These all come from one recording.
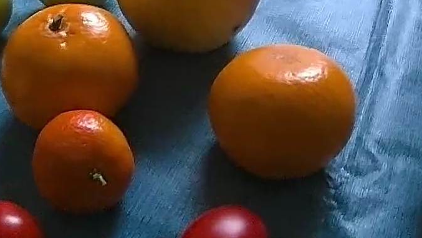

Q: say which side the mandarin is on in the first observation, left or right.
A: Right.
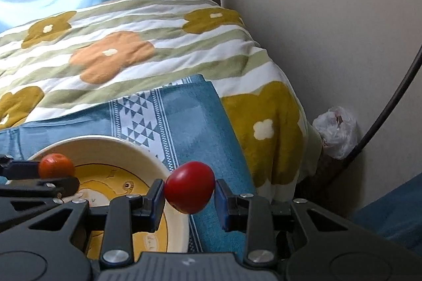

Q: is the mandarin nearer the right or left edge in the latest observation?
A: Left.
